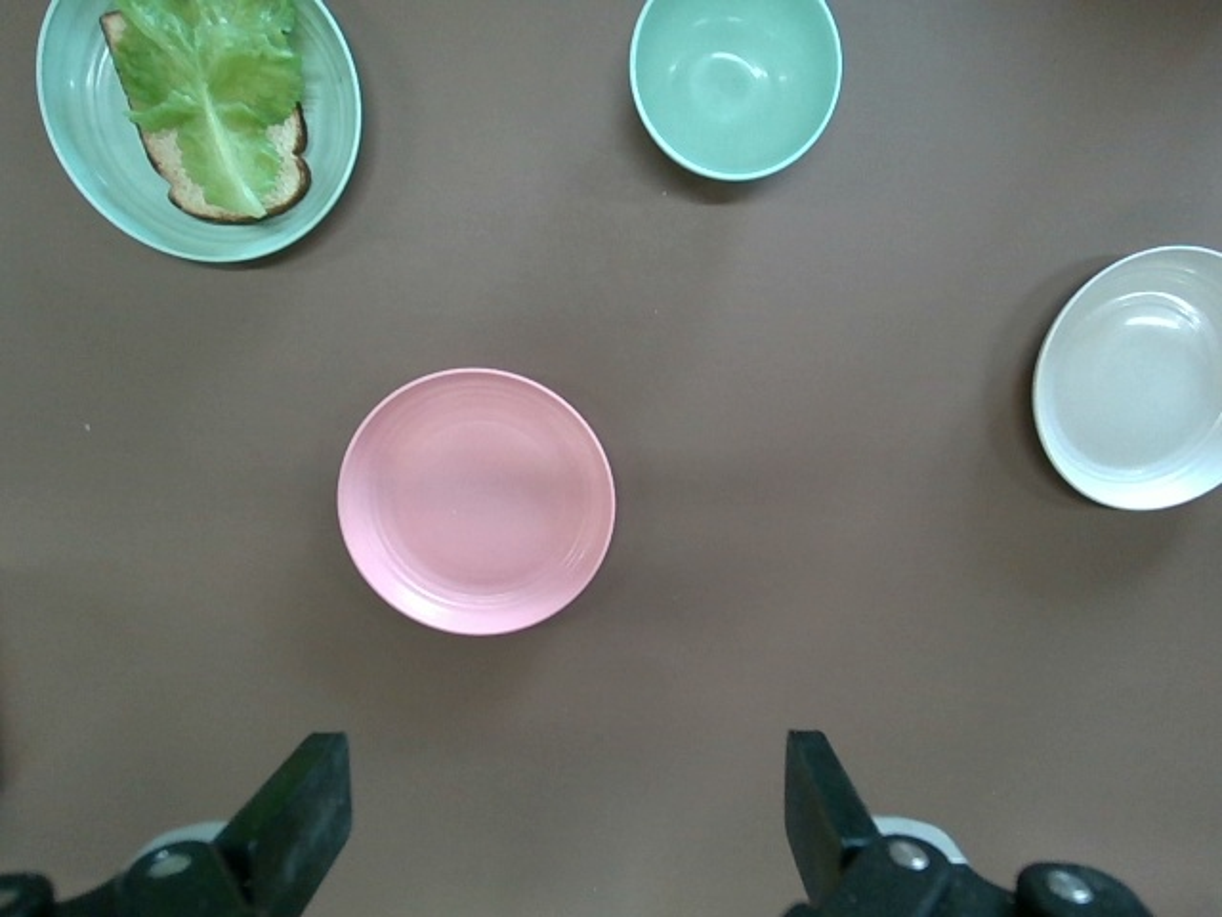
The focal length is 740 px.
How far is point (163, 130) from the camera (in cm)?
47.2
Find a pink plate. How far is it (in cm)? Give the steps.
Pixel: (478, 491)
Opposite edges: (338, 501), (613, 501)
Apparent size = 613 − 338 = 275 px
True size ≈ 19.7 cm
Depth = focal length × true size / apparent size = 740 × 19.7 / 275 = 53.0 cm
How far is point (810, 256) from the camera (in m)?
0.536
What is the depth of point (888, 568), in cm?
58.8
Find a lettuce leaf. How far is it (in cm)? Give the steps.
Pixel: (210, 67)
Opposite edges: (132, 108), (293, 108)
Apparent size = 293 − 132 = 161 px
True size ≈ 10.0 cm
Depth = focal length × true size / apparent size = 740 × 10.0 / 161 = 46.0 cm
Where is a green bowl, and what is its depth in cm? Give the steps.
Pixel: (736, 77)
Opposite edges: (632, 90), (839, 90)
Apparent size = 839 − 632 = 207 px
True size ≈ 13.0 cm
Depth = focal length × true size / apparent size = 740 × 13.0 / 207 = 46.5 cm
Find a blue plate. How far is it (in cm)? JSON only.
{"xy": [83, 100], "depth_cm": 47.4}
